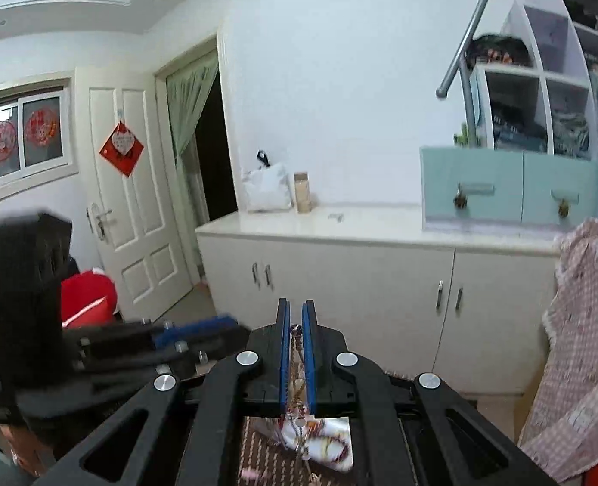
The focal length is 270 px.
<question>Where along the depth axis is the point at (x=440, y=121), counting from the camera (meters)? Number only.</question>
<answer>0.963</answer>
<question>how far away is the point at (x=332, y=60) from the camera in this shot
Use meters. Number only.</question>
<answer>1.077</answer>
<question>Could you estimate how far the point at (x=233, y=262) is from the camera (meters)? Number only.</question>
<answer>1.176</answer>
<question>What's the range from the camera to the point at (x=132, y=206) (meters)? Number only.</question>
<answer>1.643</answer>
<question>Quick check: how far is the point at (x=513, y=179) from the point at (x=104, y=131) (meters)? Number only.</question>
<answer>2.168</answer>
<question>Camera-to-point at (x=435, y=324) range (meters)? Number only.</question>
<answer>0.818</answer>
